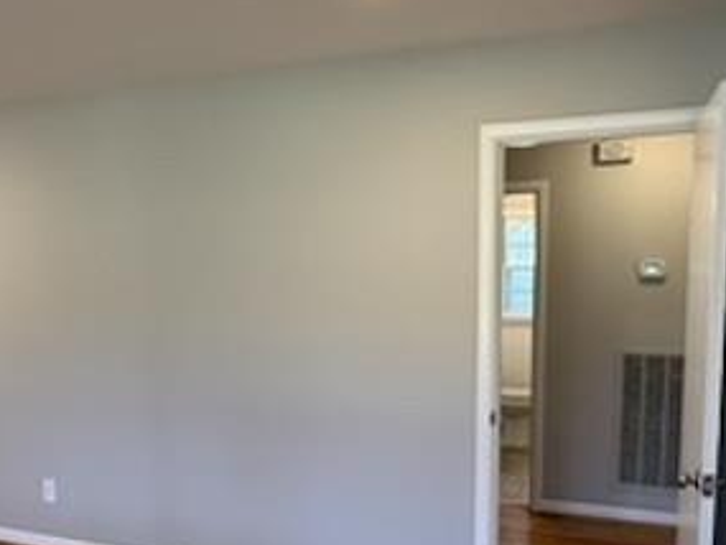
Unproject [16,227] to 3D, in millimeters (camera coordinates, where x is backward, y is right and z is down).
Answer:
(-4213, -1798, -222)

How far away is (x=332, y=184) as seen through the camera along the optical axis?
11.6 ft

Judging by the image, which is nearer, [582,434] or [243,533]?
[243,533]

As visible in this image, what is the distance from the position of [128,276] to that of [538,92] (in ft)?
6.75

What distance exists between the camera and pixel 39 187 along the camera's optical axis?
4159 mm

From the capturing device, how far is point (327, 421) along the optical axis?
3.58 meters

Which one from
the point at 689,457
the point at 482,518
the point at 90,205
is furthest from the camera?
the point at 90,205

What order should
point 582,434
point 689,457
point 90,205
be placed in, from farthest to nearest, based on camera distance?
point 582,434 → point 90,205 → point 689,457

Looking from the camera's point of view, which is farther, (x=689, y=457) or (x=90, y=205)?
(x=90, y=205)

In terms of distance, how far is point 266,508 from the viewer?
3690 millimetres

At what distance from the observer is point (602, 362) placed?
16.1 feet

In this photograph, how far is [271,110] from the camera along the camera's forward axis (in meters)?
3.65

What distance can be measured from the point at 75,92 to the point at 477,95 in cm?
197

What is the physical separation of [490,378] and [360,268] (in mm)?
712

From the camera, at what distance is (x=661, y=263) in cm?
478

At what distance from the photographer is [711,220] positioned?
2.41 m

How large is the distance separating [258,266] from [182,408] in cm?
81

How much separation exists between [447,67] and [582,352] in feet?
7.49

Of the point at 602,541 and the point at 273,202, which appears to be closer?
the point at 273,202

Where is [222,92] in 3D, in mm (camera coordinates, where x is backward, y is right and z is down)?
(-3736, -631, -787)

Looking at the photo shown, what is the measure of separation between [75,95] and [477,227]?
211 centimetres

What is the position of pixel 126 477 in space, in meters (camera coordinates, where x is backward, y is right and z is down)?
(-4.00, -1.20, 1.04)

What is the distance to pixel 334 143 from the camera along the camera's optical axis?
3.54 metres
